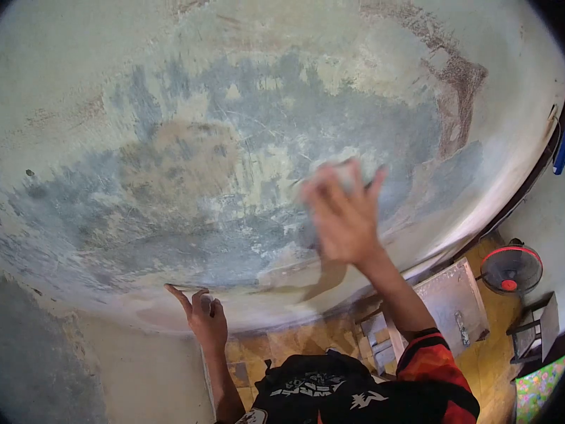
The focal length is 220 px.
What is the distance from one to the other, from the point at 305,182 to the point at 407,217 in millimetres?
299

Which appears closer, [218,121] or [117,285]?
[218,121]

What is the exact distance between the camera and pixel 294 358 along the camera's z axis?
106.9 cm

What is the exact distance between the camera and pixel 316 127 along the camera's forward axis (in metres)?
0.184

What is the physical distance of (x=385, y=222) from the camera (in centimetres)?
39.5

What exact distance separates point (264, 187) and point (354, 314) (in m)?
1.500

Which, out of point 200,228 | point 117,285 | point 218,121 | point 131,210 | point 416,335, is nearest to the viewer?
point 218,121

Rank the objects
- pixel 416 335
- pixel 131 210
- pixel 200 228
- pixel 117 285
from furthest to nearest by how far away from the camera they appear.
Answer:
pixel 117 285
pixel 416 335
pixel 200 228
pixel 131 210

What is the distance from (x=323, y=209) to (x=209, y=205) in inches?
5.19

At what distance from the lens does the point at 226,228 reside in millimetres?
278

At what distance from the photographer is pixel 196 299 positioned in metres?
0.409

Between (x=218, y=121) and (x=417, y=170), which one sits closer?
(x=218, y=121)

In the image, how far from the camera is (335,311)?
1.412 metres

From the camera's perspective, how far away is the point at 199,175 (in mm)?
194

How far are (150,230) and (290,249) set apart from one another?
235 mm

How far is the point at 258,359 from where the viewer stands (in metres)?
1.265

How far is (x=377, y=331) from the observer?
115.0 centimetres

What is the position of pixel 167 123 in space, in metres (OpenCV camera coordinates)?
(-0.088, -0.069, 0.141)

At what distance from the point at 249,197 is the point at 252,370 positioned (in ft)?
4.950

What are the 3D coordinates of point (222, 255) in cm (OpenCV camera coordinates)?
(-9.7, 7.0, 33.8)

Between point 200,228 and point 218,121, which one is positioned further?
point 200,228

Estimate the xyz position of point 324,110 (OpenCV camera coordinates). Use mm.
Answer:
(37, -87, 169)

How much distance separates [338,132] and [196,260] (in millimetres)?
288
